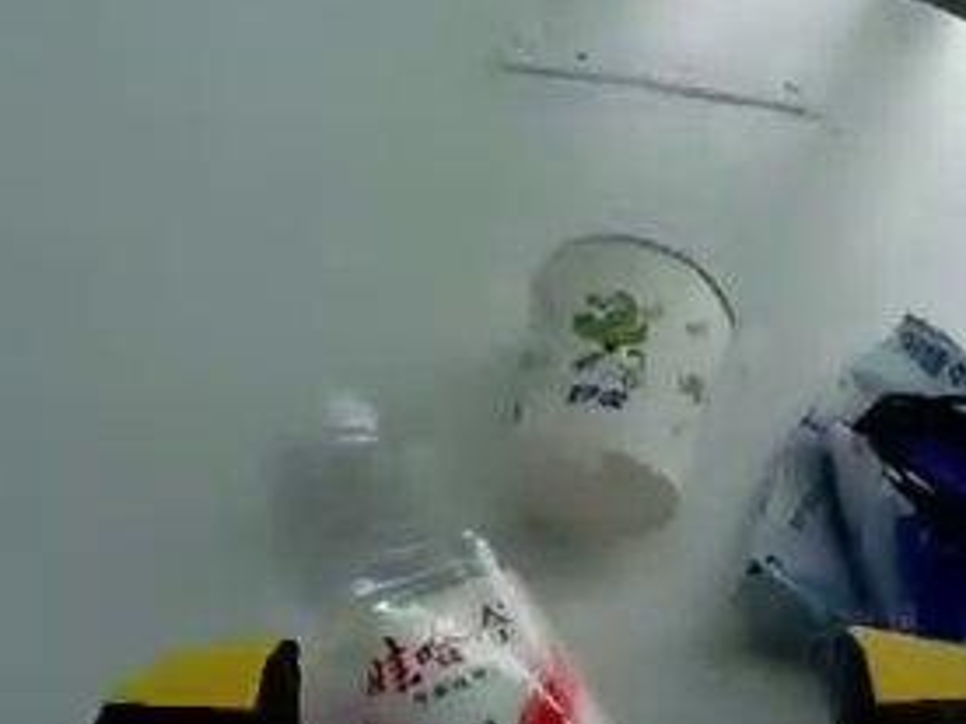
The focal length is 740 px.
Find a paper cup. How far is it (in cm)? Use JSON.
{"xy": [628, 348], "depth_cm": 21.8}
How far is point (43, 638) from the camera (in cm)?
15.1
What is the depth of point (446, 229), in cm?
32.1
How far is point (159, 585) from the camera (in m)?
0.176
